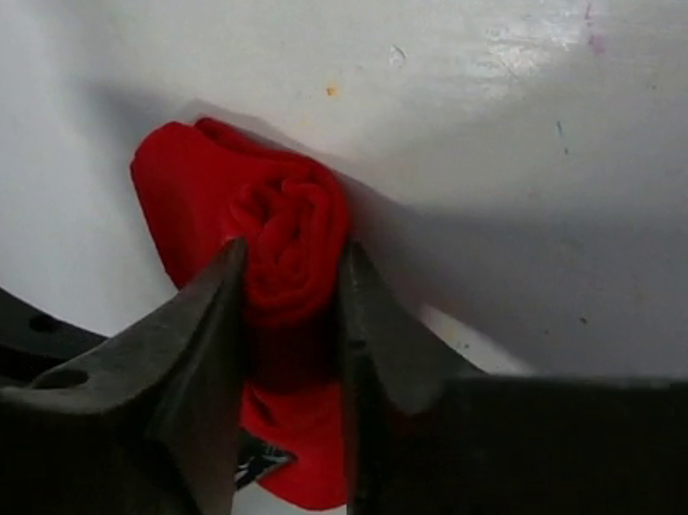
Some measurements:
**How much approach distance remains between the fingertips and the red fabric sock seen at [212, 186]? A rough figure will do.**
Around 18 millimetres forward.

**Measure the sideways offset of the red fabric sock seen at [212, 186] from the jaws. A rough figure will do.**
Approximately 20 millimetres left.

